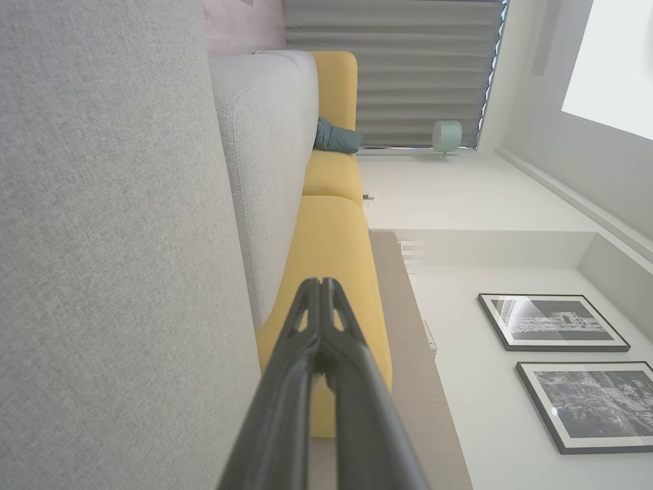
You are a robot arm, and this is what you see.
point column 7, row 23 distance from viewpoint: 12.4 centimeters
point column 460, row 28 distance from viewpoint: 327.9 centimeters
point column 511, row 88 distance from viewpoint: 351.1 centimeters
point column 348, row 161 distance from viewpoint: 230.0 centimeters
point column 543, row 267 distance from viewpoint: 225.3 centimeters
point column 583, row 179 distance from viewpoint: 256.3 centimeters
